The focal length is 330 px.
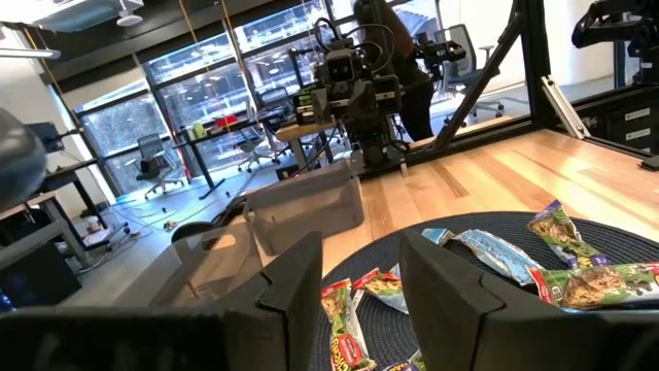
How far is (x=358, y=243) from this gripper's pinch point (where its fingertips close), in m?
0.398

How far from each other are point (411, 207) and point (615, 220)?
0.264 metres

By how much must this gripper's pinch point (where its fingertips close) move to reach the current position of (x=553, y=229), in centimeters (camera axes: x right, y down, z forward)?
(22.3, 2.3, 23.8)

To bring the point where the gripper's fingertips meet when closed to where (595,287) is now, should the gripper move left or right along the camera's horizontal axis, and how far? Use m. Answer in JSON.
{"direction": "right", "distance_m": 0.208}

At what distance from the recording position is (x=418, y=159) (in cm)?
75.0

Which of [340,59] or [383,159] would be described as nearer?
[340,59]

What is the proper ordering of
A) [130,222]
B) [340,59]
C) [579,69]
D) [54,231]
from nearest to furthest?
1. [340,59]
2. [54,231]
3. [579,69]
4. [130,222]

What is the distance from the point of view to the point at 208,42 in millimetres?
4419

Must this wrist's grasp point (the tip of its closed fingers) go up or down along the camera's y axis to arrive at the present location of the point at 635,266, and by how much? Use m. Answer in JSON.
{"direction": "down", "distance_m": 0.047}

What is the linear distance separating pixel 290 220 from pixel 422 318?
470 mm

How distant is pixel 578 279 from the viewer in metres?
0.279

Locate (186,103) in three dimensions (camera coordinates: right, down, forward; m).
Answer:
(-2.037, -1.200, 4.665)

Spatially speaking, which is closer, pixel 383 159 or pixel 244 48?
pixel 383 159

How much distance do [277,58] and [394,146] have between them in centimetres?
403.6

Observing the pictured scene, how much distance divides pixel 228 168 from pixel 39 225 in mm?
2163

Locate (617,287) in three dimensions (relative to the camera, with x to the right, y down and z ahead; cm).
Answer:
(23.2, 8.0, 26.8)

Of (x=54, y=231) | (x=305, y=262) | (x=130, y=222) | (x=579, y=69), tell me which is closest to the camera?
(x=305, y=262)

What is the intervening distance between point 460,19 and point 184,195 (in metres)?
4.157

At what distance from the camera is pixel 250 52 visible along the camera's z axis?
439.0 centimetres

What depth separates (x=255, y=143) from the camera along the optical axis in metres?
4.544

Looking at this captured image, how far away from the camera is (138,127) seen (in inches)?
187.92

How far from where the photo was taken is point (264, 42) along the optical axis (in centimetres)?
435.2

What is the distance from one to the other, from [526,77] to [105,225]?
474.4 cm

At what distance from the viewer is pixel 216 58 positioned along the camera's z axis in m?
4.472

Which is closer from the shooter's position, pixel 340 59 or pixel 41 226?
pixel 340 59

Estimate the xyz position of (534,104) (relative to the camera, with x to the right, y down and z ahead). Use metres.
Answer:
(0.424, -0.176, 0.690)

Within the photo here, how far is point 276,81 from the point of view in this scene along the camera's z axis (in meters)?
4.435
